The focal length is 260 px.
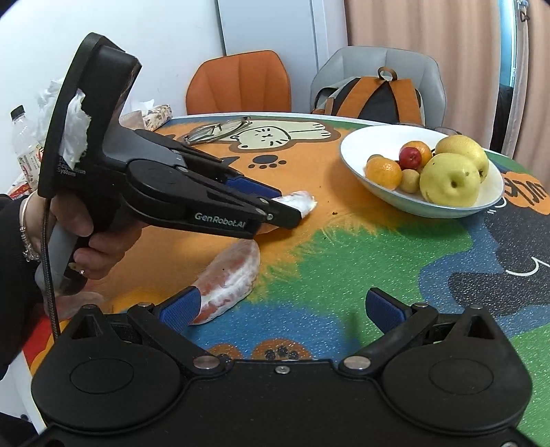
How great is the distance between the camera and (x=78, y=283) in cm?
14.9

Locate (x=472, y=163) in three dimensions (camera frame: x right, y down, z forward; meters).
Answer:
(0.172, -0.057, 0.179)

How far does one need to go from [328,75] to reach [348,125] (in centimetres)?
46.0

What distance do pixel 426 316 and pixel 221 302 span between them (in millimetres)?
131

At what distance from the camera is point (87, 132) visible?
86mm

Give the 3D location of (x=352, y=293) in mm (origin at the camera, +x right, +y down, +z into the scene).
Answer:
(52, 48, 179)

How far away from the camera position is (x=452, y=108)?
3.591 feet

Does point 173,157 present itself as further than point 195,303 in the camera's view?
Yes

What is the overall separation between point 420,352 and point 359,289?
0.429 feet

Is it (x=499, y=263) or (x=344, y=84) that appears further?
(x=344, y=84)

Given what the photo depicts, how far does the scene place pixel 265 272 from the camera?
0.669ft

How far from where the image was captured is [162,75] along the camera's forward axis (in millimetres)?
824

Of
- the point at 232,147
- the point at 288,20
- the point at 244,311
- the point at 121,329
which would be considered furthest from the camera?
the point at 288,20

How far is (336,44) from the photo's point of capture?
97.8 cm

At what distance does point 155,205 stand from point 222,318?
0.100m

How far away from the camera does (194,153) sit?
19.9 cm

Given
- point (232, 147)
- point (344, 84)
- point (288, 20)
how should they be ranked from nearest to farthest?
1. point (232, 147)
2. point (344, 84)
3. point (288, 20)

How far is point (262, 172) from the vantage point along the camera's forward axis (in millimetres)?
331

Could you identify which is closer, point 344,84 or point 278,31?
point 344,84

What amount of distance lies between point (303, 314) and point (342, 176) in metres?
0.190

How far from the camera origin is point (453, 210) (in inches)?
7.05

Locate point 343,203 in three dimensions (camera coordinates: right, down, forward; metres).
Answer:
(0.064, -0.024, 0.261)

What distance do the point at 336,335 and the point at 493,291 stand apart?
0.140 m
